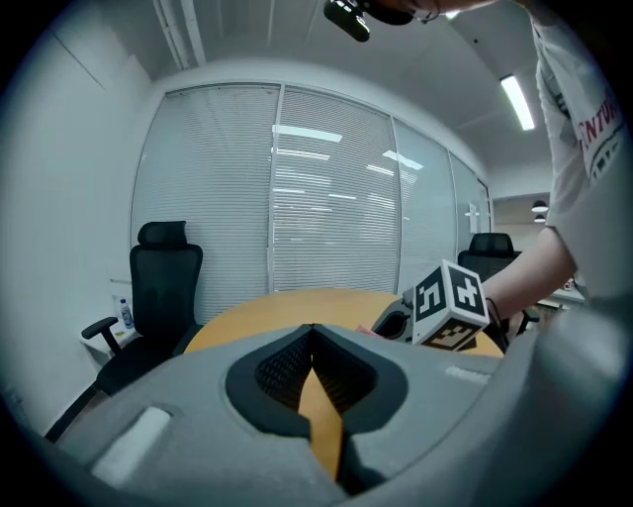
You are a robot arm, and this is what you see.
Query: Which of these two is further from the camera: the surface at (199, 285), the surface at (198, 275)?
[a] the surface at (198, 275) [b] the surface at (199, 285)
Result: [b]
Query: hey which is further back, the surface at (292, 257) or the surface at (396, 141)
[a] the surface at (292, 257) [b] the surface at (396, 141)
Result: [b]
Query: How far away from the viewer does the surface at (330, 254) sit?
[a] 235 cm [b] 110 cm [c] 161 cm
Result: [b]
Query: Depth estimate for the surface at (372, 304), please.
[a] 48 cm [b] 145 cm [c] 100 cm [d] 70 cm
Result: [d]
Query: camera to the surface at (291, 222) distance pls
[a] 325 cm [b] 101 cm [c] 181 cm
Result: [b]
